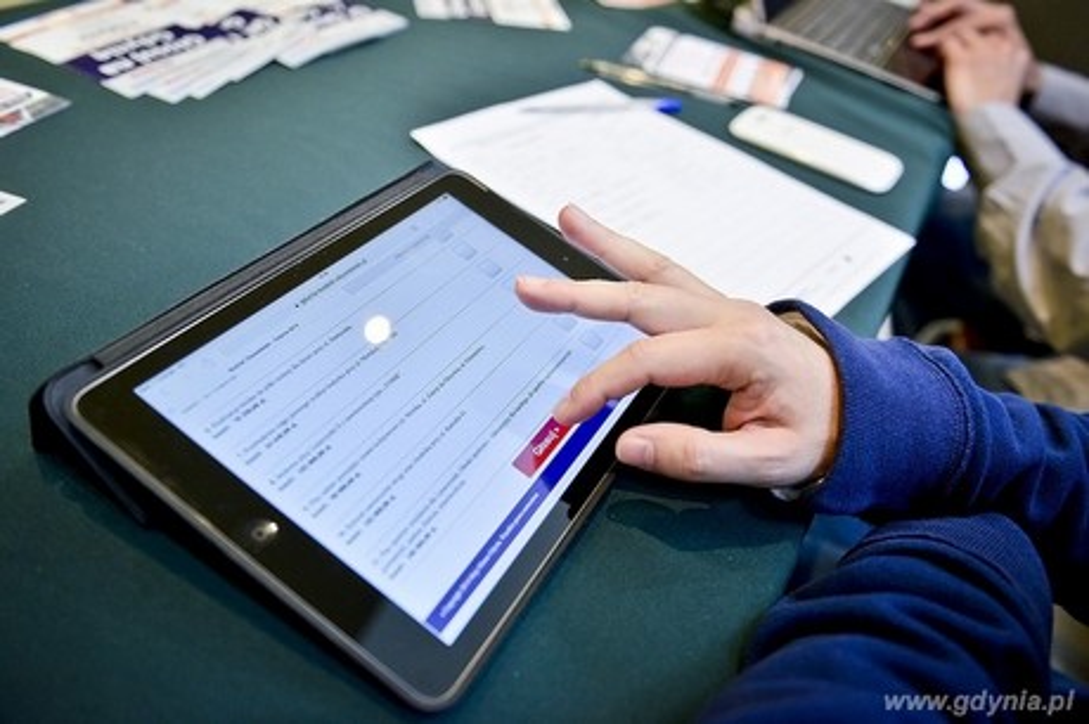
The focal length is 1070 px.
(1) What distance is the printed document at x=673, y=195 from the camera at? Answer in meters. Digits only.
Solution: 0.630
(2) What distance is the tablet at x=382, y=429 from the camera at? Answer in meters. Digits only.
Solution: 0.400
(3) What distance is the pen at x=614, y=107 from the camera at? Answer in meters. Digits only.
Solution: 0.710
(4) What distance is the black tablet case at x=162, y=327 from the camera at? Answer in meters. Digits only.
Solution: 0.384
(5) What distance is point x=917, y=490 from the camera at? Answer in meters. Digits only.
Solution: 0.449
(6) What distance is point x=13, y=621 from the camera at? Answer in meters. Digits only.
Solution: 0.366
